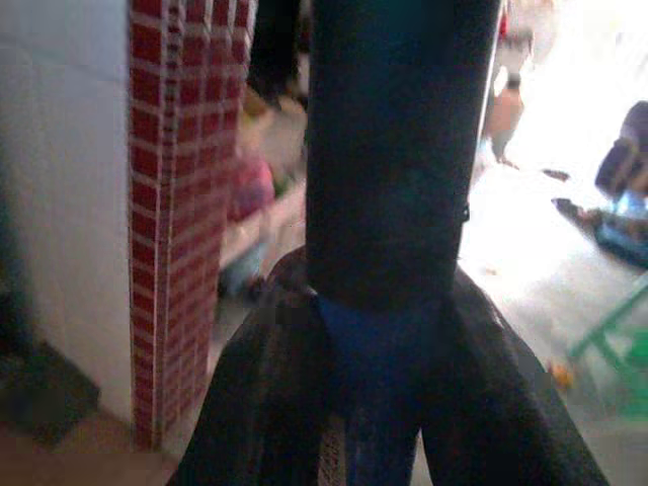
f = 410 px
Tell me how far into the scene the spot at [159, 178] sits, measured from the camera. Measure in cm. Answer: About 54.7 centimeters.
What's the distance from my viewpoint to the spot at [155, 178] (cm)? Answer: About 54.9 centimeters.
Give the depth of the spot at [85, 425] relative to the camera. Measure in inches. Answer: About 34.3 inches.
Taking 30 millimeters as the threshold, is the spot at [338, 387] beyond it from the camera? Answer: Yes.
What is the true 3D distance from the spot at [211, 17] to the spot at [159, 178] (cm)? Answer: About 21.2 centimeters.
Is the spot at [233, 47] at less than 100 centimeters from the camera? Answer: Yes.
